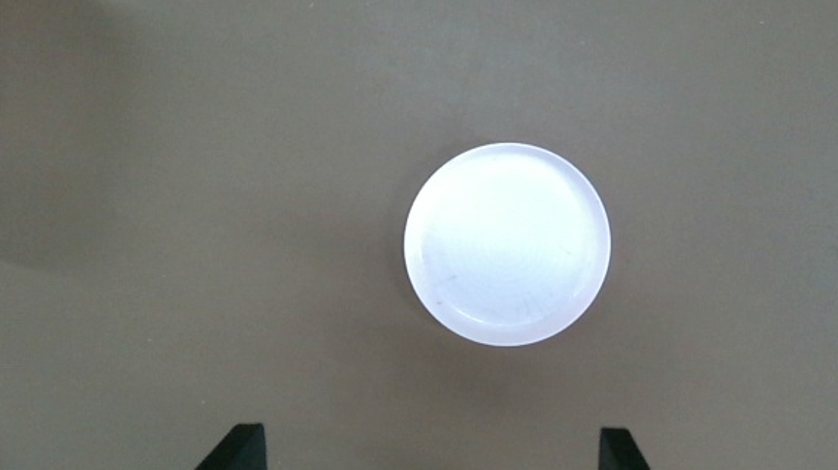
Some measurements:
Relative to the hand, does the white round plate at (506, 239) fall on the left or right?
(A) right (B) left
(A)
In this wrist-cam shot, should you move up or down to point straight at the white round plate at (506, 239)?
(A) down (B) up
(B)
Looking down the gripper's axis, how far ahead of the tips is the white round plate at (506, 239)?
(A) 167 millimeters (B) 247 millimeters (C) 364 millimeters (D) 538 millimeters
(C)
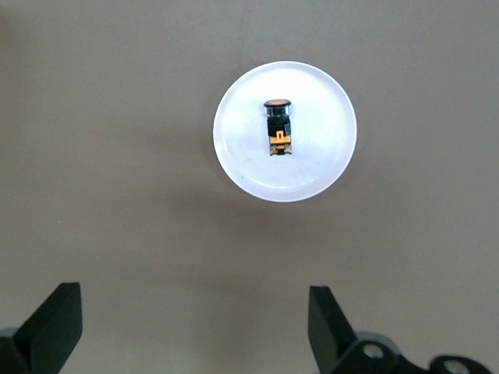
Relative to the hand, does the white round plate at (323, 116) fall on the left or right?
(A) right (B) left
(A)
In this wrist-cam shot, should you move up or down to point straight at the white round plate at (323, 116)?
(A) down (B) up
(B)
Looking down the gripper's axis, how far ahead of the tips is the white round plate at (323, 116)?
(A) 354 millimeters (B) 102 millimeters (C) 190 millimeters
(A)
